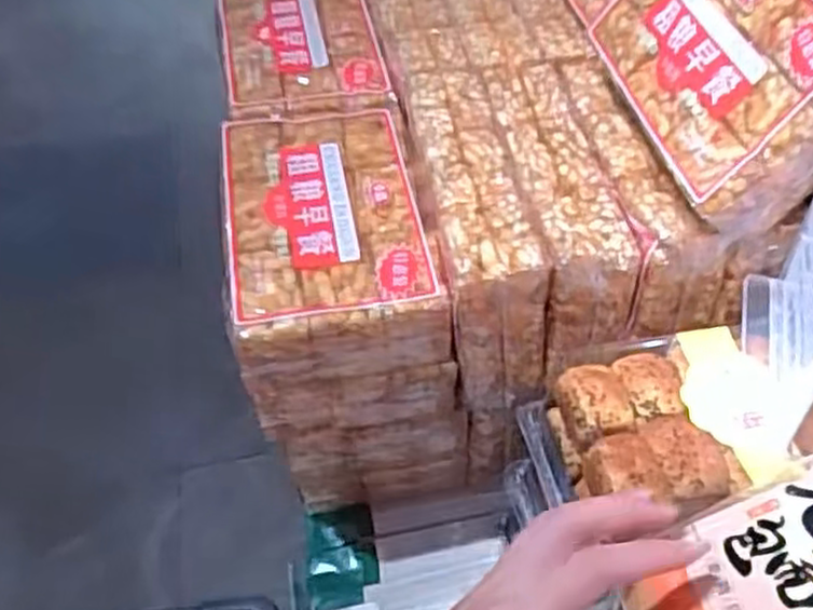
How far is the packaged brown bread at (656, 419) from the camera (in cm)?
51.7
